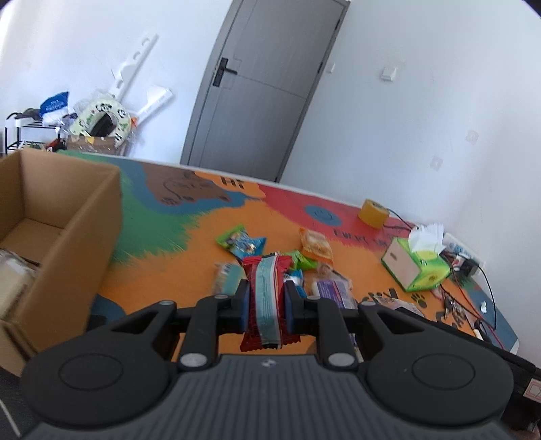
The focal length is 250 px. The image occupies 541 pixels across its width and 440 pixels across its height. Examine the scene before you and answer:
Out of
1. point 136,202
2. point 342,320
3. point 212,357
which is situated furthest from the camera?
point 136,202

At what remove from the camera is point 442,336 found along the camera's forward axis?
0.061m

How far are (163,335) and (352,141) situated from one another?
1469 millimetres

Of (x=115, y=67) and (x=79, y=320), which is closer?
(x=79, y=320)

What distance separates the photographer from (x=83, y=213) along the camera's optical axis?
0.481 ft

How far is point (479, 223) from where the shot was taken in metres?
0.636

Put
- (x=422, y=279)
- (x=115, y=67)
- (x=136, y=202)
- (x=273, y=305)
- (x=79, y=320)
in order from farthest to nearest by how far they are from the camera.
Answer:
(x=115, y=67) > (x=422, y=279) > (x=136, y=202) > (x=79, y=320) > (x=273, y=305)

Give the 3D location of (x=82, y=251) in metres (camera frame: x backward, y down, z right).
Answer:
(-0.148, 0.019, -0.137)

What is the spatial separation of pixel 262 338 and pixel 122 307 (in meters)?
0.165

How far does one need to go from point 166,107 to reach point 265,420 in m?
1.936

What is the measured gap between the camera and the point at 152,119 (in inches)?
62.85

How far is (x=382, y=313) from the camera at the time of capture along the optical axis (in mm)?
88

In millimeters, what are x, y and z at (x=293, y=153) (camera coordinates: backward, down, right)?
(-2019, -603, 213)

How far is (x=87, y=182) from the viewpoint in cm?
21.7

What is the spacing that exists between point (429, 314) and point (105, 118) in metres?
1.817

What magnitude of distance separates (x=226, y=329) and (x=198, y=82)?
6.170 ft

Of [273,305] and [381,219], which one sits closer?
[273,305]

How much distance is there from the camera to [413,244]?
1.356 feet

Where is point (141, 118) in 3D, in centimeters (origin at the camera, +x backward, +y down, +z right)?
(-147.5, -74.5, -88.1)

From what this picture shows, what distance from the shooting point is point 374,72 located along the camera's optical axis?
3.876 feet

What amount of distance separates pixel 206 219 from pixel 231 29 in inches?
68.12

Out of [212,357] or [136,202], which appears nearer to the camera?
[212,357]

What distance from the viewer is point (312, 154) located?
5.736 ft
